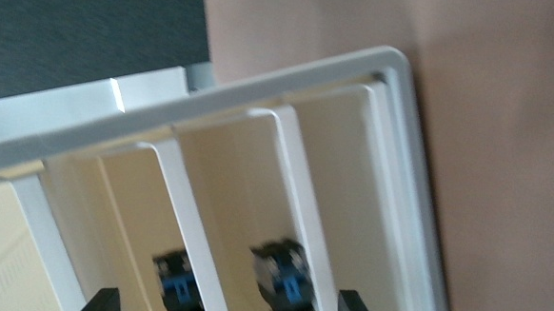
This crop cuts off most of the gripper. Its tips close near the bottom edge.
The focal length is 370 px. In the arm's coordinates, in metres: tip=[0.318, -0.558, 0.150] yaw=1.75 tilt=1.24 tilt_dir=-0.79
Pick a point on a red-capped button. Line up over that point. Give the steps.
Red-capped button: pixel (190, 304)
Going straight down, the gripper lands at: (484, 210)
Gap right in the image ≈ -0.056 m
Gap up in the image ≈ -0.070 m
Image right, in the arm's axes = (cos(yaw), sin(yaw)) = (cos(1.75), sin(1.75)) = (-0.178, 0.984)
Image up, in the arm's axes = (-sin(yaw), cos(yaw)) = (-0.984, -0.178)
Move = gap right · image right + gap up · image up = -0.056 · (-0.178, 0.984) + (-0.070) · (-0.984, -0.178) = (0.079, -0.043) m
Target = tip + move = (0.318, -0.558) + (0.079, -0.043) = (0.397, -0.601) m
Distance to move = √(0.079² + (-0.043)²) = 0.090 m
Lined up to begin with (within 0.02 m)? 0.090 ≥ 0.02, so no
